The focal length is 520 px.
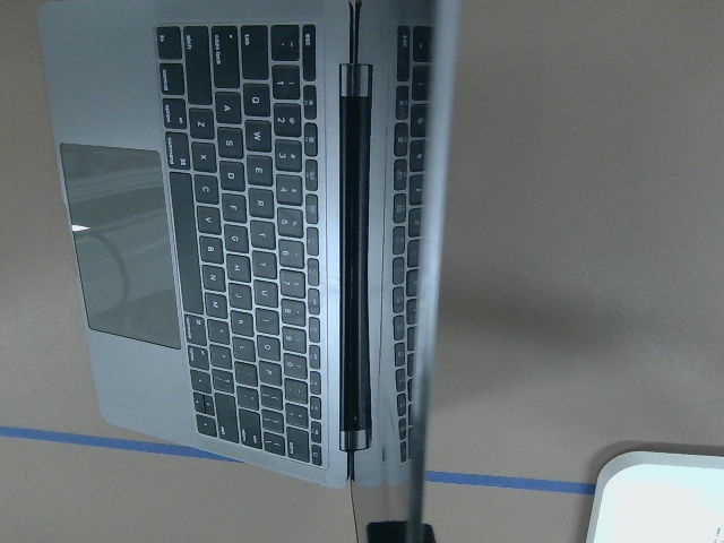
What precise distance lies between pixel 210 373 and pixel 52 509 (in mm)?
244

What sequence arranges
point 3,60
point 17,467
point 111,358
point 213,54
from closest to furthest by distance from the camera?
point 213,54
point 3,60
point 111,358
point 17,467

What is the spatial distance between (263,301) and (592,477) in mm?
268

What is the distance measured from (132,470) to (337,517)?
0.174 metres

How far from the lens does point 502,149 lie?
31.6 cm

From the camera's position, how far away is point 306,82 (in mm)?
259

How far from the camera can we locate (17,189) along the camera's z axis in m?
0.366

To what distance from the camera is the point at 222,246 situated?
313 millimetres

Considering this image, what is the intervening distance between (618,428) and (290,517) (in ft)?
0.859

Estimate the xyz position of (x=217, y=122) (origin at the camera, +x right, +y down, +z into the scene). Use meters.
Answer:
(-0.078, -0.082, 0.284)

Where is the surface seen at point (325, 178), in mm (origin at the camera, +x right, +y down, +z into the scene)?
(-19, -50, 274)

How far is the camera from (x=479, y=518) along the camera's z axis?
403 millimetres

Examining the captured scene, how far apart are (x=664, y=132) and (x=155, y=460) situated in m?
0.434

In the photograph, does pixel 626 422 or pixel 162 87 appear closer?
pixel 162 87

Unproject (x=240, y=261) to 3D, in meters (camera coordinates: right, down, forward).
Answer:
(-0.072, -0.007, 0.312)

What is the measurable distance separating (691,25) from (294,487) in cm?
40.6

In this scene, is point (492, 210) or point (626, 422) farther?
point (626, 422)

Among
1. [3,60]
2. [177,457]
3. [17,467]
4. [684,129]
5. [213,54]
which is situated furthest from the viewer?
[17,467]

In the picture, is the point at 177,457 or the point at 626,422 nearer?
the point at 626,422

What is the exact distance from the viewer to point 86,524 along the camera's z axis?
46.2 cm

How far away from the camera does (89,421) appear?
0.425m

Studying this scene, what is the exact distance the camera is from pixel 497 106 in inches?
12.18

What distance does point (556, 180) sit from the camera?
0.318 m
